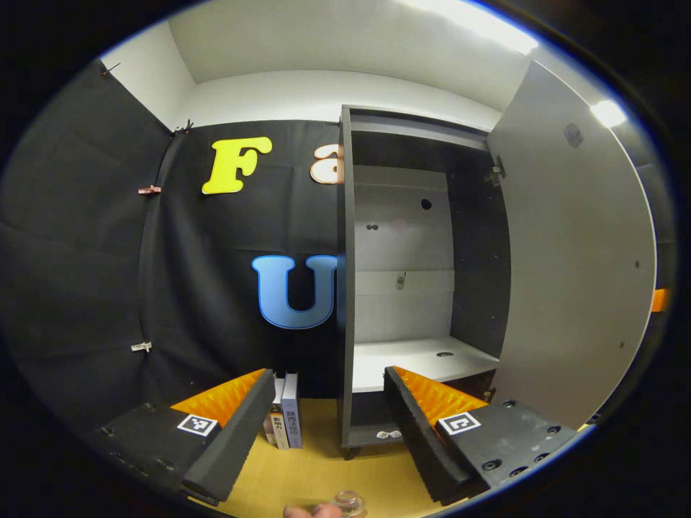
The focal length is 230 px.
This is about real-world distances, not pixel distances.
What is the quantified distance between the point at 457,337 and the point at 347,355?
1.515ft

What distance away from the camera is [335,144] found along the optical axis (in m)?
0.914

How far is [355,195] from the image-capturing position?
0.684 meters

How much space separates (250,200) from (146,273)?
56.2 cm

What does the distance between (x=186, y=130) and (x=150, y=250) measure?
699mm

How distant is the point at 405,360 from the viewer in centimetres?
49.7

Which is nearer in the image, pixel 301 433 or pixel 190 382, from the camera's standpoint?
pixel 301 433

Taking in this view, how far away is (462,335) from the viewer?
1.989 feet

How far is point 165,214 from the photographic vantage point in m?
0.732

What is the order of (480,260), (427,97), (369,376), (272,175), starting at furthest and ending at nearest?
(427,97) > (272,175) > (480,260) > (369,376)

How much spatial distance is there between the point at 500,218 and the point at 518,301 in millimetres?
226

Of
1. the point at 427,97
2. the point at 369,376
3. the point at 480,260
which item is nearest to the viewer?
the point at 369,376

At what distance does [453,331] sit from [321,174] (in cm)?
82.7

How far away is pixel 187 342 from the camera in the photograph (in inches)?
28.67

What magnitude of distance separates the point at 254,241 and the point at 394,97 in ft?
3.831

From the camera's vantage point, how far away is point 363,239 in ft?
2.232

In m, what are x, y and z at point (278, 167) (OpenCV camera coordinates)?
(-0.271, -0.432, 0.851)

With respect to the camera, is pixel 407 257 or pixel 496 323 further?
pixel 407 257

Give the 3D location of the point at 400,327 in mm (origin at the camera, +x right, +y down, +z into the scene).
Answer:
(172, 239, 666)

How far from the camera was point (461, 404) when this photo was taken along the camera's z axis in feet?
0.272

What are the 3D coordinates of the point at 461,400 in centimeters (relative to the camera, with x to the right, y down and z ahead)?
(6.3, 8.2, 8.7)

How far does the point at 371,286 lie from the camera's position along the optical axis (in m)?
0.654

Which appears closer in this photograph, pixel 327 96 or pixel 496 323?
pixel 496 323
